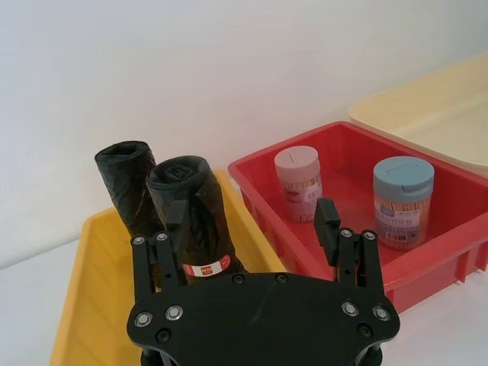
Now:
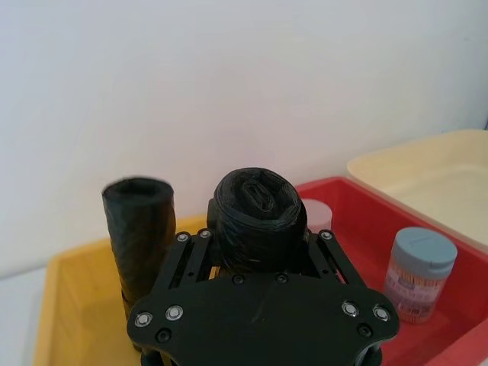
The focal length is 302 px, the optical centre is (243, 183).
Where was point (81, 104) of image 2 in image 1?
[86, 90]
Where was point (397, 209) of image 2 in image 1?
[391, 143]
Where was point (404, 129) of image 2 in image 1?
[427, 61]
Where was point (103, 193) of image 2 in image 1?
[95, 157]
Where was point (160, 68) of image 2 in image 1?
[147, 46]
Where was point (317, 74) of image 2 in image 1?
[308, 20]
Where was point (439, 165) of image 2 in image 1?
[468, 93]
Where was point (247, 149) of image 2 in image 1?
[247, 108]
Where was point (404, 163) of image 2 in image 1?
[422, 98]
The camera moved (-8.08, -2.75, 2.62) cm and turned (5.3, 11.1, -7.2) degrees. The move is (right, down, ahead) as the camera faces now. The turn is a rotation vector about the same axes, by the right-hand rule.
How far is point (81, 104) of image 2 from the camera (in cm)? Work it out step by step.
In image 1: (86, 90)
Lens distortion: small
Without the rotation = (86, 90) rotated by (-5.3, -11.1, 7.2) degrees = (22, 86)
Shift in x = 22 - 81 = -59 px
Pixels from centre = 22 - 243 = -221 px
Depth = (focal length × move right - pixels from centre × move ahead) / shift = (302 × (-8.08) - (-221) × 2.62) / (-59) = (-2440.16 - (-579.02)) / (-59) = -1861.14 / (-59) = 31.5 cm
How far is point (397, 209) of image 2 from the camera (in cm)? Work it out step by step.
In image 1: (391, 143)
Lens distortion: small
Without the rotation = (391, 143) rotated by (-5.3, -11.1, 7.2) degrees = (325, 187)
Shift in x = 325 - 397 = -72 px
Pixels from centre = 325 - 243 = 82 px
Depth = (focal length × move right - pixels from centre × move ahead) / shift = (302 × (-8.08) - 82 × 2.62) / (-72) = (-2440.16 - 214.84) / (-72) = -2655 / (-72) = 36.9 cm
